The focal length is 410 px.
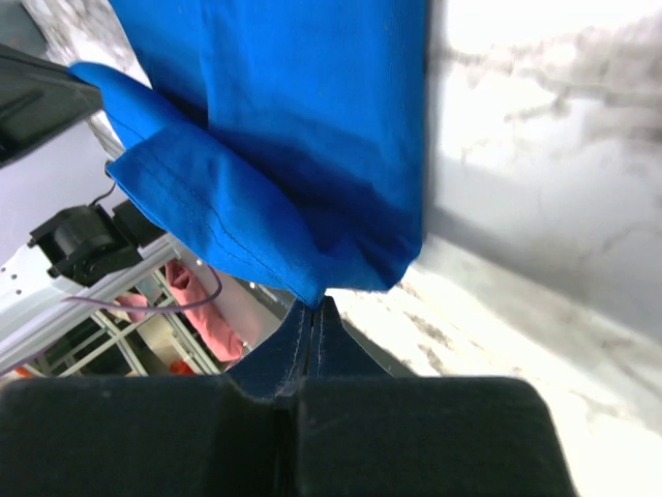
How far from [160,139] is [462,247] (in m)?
0.142

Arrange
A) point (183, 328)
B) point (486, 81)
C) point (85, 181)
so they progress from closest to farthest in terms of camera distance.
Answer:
point (486, 81) → point (85, 181) → point (183, 328)

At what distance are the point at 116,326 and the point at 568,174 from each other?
2909mm

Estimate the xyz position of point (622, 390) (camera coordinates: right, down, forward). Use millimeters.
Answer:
(91, 44, 127)

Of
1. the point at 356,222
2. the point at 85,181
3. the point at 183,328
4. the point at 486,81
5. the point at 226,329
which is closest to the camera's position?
the point at 486,81

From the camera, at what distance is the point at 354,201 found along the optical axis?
0.521ft

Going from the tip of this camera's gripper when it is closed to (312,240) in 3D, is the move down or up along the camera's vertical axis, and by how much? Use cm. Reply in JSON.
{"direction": "up", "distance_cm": 2.3}

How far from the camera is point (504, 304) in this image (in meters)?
0.146

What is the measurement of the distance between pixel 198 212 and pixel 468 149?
0.108m

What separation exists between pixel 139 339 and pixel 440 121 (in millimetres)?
3000

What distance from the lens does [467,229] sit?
0.136 metres

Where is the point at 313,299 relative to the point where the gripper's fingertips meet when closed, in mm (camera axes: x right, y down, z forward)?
(0, -4, -20)

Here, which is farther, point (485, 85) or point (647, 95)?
point (485, 85)

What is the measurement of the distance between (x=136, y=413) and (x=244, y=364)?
5.4cm

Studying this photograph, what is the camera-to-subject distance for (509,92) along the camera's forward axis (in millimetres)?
95

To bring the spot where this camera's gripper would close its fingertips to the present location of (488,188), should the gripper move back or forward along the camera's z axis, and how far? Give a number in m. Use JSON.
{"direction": "back", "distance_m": 0.031}

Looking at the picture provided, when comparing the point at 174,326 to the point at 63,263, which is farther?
the point at 174,326

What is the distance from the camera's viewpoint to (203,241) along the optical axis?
166 millimetres

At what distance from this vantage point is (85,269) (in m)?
0.459

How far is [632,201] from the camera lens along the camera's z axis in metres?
0.089

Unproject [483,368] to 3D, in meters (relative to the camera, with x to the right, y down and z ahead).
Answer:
(0.068, 0.054, 0.185)

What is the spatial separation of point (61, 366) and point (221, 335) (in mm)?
2205

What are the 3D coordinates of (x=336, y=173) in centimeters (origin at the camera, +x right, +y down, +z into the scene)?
(0.1, -3.0, 15.7)

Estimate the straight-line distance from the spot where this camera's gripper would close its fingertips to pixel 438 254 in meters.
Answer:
0.050

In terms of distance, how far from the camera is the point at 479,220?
0.422 ft

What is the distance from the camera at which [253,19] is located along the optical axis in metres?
0.141
